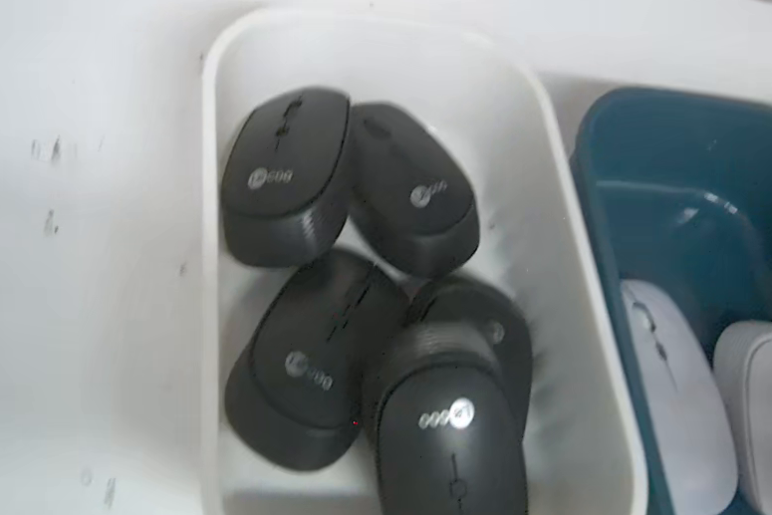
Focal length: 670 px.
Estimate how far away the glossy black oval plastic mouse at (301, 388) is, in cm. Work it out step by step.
Real size ≈ 9.3 cm
Opposite edges: (260, 455), (377, 268)
Size in the image = √((377 - 260)² + (455 - 268)²) = 221 px
Depth = focal length × real size / size in the image = 670 × 9.3 / 221 = 28.2 cm
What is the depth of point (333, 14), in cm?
31.9
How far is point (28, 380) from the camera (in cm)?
27.8
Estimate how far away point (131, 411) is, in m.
0.28
